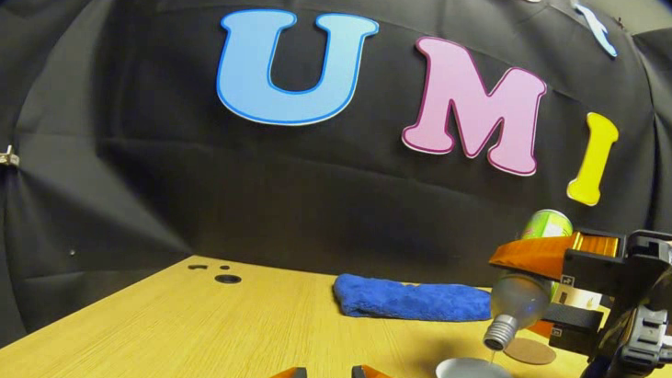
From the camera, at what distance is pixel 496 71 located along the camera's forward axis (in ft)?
1.969

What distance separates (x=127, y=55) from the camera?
0.519 meters

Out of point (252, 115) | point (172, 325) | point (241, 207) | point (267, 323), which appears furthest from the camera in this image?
point (241, 207)

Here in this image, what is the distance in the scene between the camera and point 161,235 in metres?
0.607

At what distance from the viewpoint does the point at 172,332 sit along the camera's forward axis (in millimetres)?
282

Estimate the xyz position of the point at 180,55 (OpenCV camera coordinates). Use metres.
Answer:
(-0.336, -0.358, 0.535)

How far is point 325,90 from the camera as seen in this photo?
580 millimetres

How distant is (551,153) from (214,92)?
82.1 cm

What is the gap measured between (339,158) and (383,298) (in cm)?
32.7

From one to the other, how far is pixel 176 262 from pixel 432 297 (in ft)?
1.959

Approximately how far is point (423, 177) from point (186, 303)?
0.542m

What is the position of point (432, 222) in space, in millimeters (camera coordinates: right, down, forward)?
(222, 80, 645)

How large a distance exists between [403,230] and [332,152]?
9.89 inches

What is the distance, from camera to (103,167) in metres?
0.527

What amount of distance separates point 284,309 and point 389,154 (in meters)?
0.407

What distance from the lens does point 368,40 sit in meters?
0.579

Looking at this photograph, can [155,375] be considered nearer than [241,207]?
Yes

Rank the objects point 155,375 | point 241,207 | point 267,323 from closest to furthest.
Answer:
point 155,375, point 267,323, point 241,207

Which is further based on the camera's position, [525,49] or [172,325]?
[525,49]

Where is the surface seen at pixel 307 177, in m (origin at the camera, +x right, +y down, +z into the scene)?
(-0.059, -0.027, 0.617)

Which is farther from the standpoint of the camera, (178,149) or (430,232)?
(430,232)

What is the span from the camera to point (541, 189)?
0.639 m

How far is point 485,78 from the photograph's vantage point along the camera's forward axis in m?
0.599
